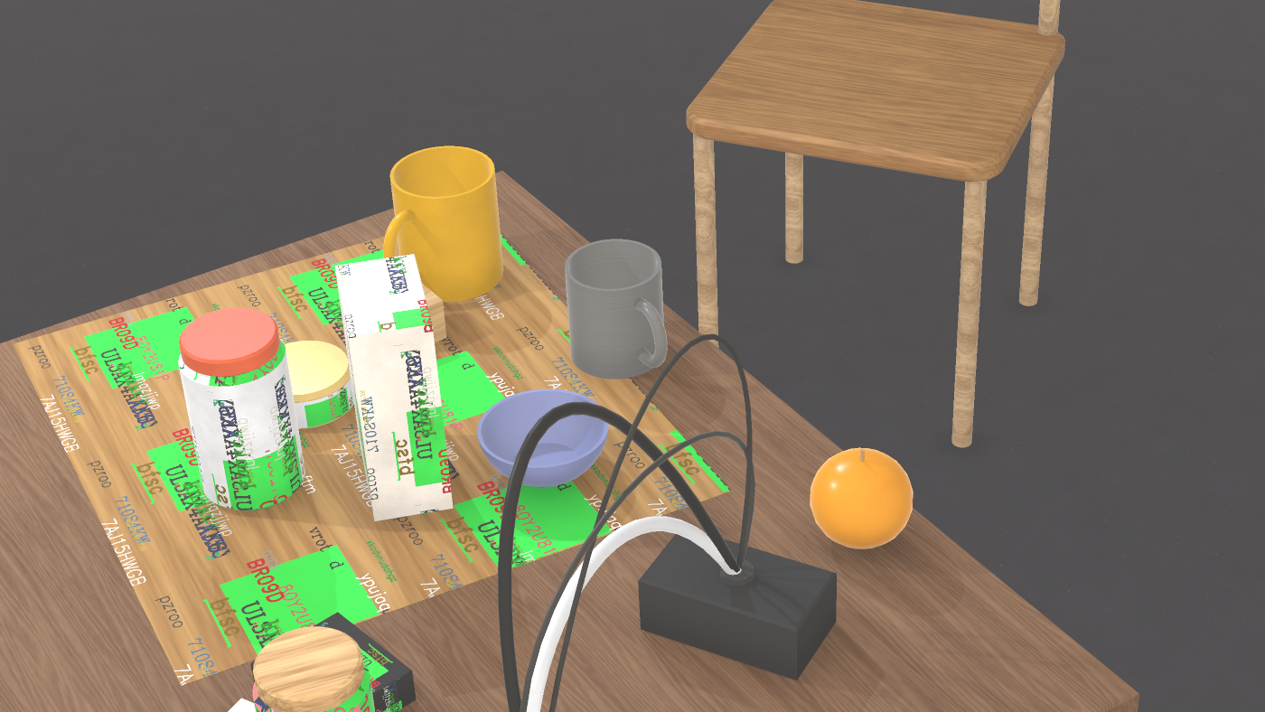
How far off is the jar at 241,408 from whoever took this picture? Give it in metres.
around 1.63 m

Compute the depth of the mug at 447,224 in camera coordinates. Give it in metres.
around 1.88 m

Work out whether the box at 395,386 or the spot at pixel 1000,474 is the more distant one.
the spot at pixel 1000,474

